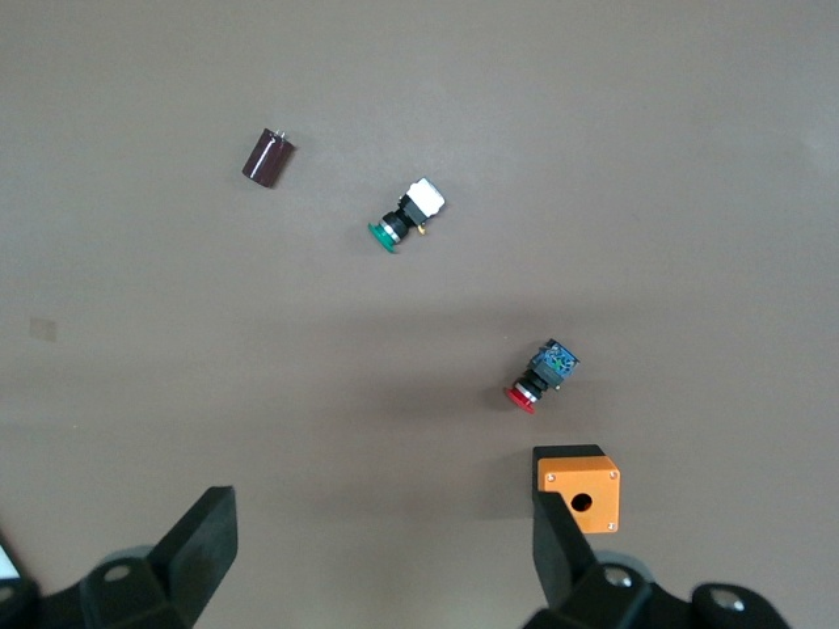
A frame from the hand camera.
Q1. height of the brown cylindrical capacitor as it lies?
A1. 0.025m.

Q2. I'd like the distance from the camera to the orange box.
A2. 0.524m.

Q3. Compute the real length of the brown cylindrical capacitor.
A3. 0.053m.

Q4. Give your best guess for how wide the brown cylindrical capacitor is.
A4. 0.032m.

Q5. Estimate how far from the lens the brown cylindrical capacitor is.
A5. 0.499m.

